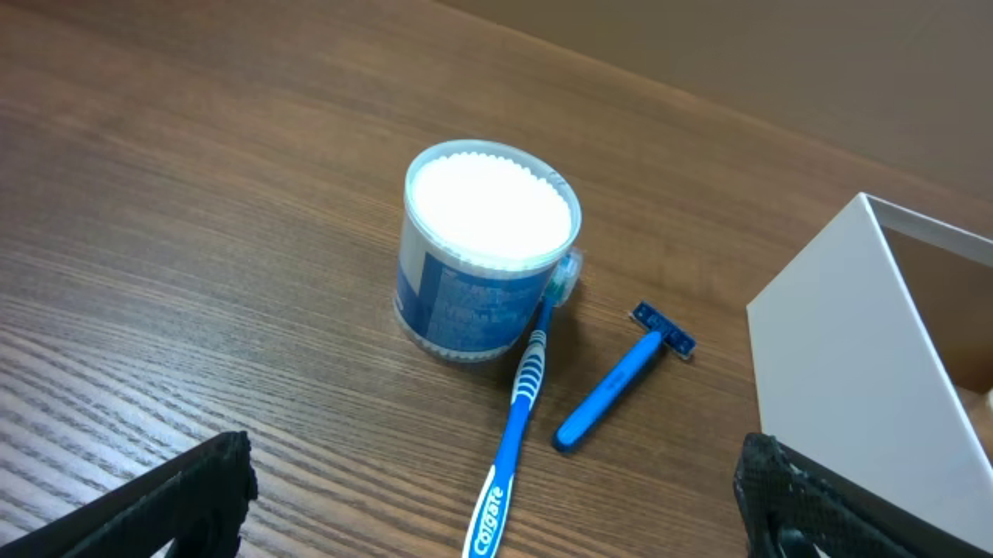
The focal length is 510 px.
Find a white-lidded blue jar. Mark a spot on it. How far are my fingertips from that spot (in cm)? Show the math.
Where the fingertips would meet: pixel (493, 458), depth ≈ 9.5 cm
White-lidded blue jar: pixel (470, 292), depth ≈ 22.0 cm
Forward = object depth - fingertip depth = 22.0 - 9.5 = 12.5 cm
Right of the fingertips ≈ -1.1 cm
Down from the fingertips ≈ -2.9 cm
Straight-line distance = sqrt(forward^2 + right^2 + down^2) = sqrt(12.5^2 + (-1.1)^2 + (-2.9)^2) = 12.9 cm
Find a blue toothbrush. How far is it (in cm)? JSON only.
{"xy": [491, 512], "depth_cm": 21.3}
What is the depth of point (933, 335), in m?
0.32
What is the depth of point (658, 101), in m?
0.52
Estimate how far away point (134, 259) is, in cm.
25.6
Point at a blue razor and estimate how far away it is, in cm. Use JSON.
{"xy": [663, 335], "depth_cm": 29.8}
